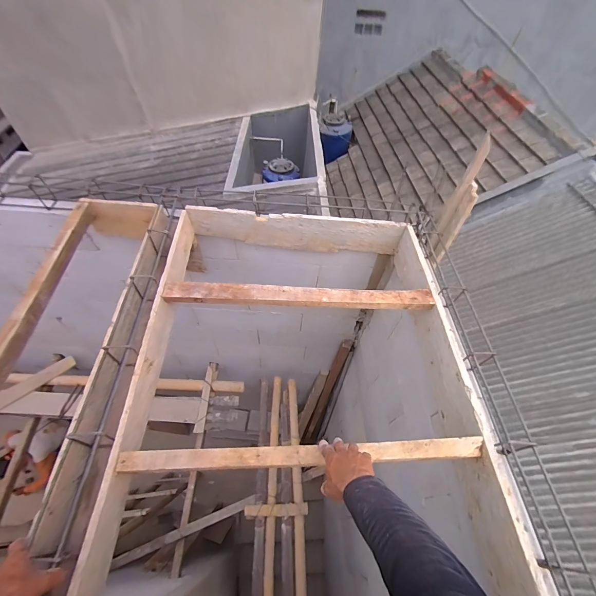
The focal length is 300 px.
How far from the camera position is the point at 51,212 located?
3.919 ft

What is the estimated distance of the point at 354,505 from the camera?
0.434 m

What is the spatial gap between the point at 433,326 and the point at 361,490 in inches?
23.95

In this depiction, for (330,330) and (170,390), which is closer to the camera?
(330,330)

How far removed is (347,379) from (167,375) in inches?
52.46

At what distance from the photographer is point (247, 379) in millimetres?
2463

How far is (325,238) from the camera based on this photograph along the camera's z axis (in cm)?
117.0

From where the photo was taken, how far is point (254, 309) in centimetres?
173.9

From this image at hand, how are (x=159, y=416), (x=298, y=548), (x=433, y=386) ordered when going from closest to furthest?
(x=433, y=386) → (x=298, y=548) → (x=159, y=416)

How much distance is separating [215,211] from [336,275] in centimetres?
60.8

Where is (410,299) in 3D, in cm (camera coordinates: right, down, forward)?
(34.6, 0.4, 92.9)

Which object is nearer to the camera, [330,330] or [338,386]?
[330,330]

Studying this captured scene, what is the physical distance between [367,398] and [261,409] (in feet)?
2.621

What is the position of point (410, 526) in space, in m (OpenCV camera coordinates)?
(0.129, 0.263, 0.348)

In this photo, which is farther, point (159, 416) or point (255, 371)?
point (255, 371)

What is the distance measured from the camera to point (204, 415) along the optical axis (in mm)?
2061

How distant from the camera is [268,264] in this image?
4.548 ft

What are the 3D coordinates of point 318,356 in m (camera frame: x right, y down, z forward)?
(0.146, 0.414, 2.128)

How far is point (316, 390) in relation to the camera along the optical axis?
249.9 centimetres

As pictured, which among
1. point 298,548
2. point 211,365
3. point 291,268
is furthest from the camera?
point 211,365

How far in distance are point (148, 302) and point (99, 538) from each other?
58.5 cm

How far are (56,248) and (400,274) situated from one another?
4.087ft

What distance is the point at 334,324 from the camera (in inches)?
71.58
